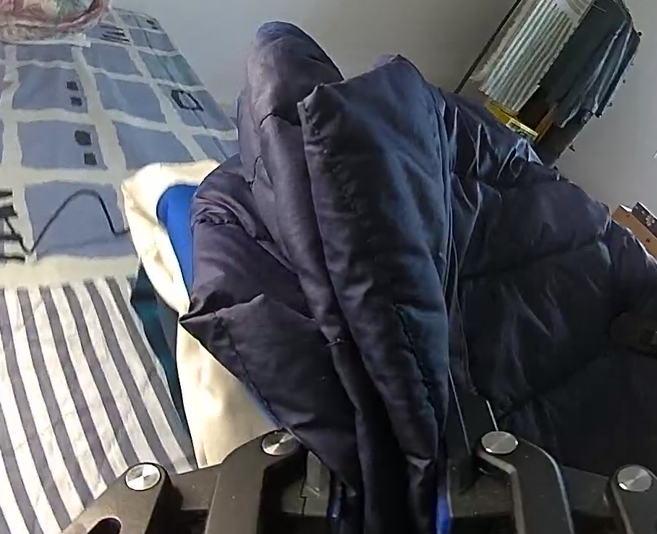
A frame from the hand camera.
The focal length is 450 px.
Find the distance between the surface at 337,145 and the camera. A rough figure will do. 9 centimetres
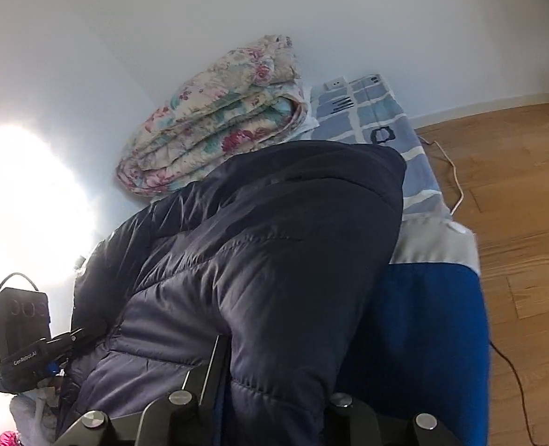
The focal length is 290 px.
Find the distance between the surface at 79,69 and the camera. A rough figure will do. 90 centimetres
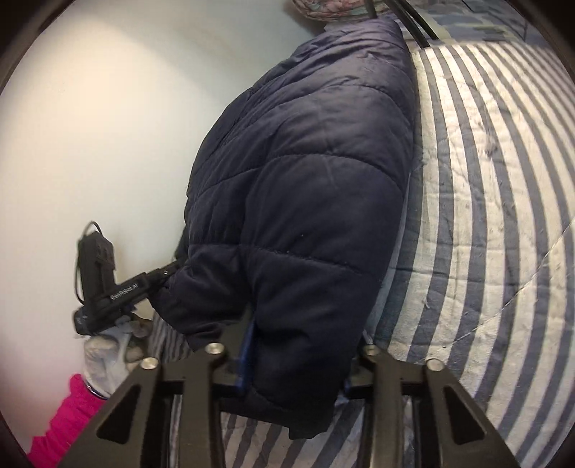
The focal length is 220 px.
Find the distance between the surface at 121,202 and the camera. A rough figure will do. 32 centimetres
